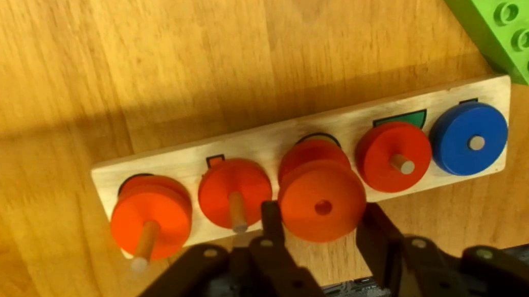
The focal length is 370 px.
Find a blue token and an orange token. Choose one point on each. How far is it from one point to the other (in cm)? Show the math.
Blue token: pixel (466, 149), depth ≈ 18.3 cm
Orange token: pixel (317, 188), depth ≈ 15.3 cm
Offset in the image plane ≈ 8.0 cm
Depth offset = 18.3 - 15.3 = 3.0 cm
Distance = √(offset in the image plane² + depth offset²) = √(8.0² + 3.0²) = 8.5 cm
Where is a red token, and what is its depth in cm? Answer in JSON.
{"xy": [310, 151], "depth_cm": 17.0}
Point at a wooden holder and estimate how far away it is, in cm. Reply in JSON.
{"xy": [252, 139], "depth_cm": 17.9}
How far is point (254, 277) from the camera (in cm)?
11.6
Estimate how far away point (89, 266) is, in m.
0.21
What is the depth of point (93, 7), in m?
0.16
